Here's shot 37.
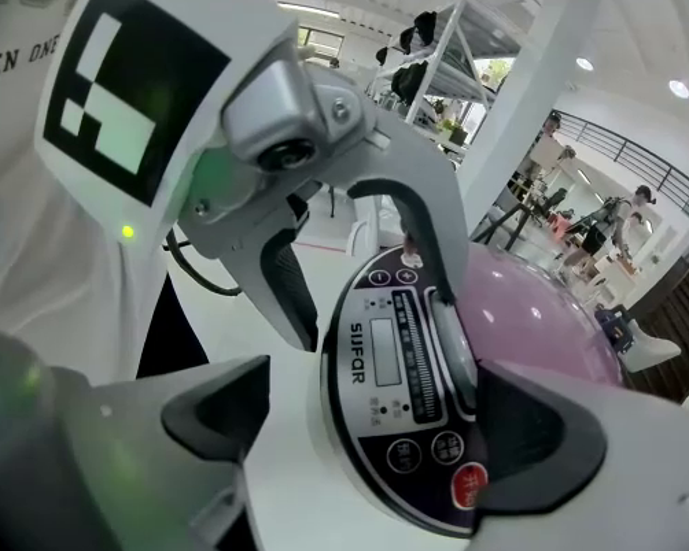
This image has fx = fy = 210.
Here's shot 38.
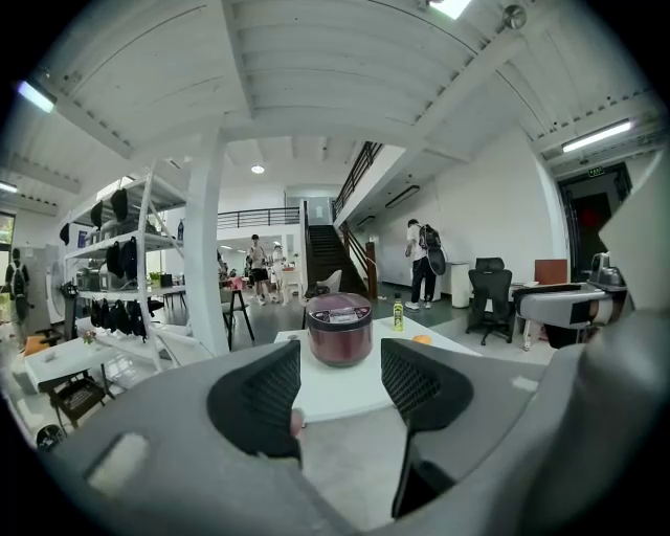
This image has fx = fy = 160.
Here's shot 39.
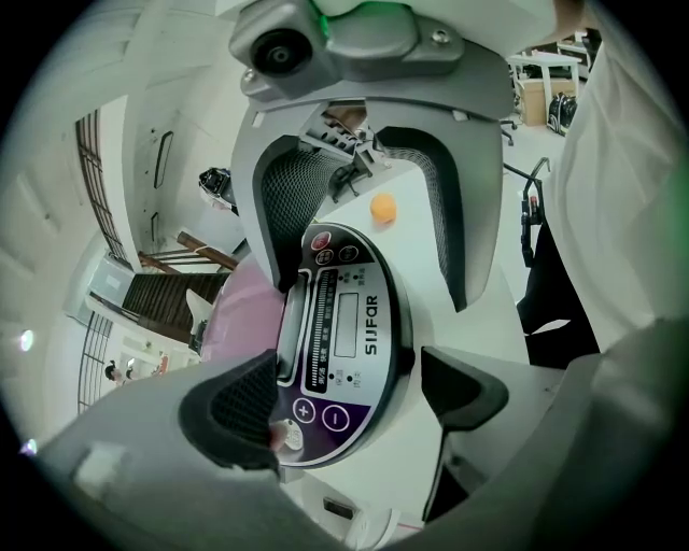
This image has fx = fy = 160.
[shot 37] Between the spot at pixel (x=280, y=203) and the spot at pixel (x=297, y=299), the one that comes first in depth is the spot at pixel (x=280, y=203).
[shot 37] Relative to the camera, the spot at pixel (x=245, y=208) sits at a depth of 4.0 in.
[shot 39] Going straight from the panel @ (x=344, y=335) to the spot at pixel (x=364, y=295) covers 1.1 in.
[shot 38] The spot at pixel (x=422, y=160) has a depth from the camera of 90.9 in.
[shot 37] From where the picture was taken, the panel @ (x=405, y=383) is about 3.8 in away.
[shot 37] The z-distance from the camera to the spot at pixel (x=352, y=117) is 2.7 in.
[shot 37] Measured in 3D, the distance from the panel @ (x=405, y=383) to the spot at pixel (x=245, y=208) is 4.8 in.
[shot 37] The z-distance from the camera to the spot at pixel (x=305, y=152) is 2.7 in.
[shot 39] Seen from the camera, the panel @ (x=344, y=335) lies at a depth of 3.6 in.
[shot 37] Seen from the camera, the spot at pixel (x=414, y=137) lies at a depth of 3.3 in.
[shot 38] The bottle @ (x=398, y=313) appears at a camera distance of 30.1 in.
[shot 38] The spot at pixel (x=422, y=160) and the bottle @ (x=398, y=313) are 112.5 in apart.
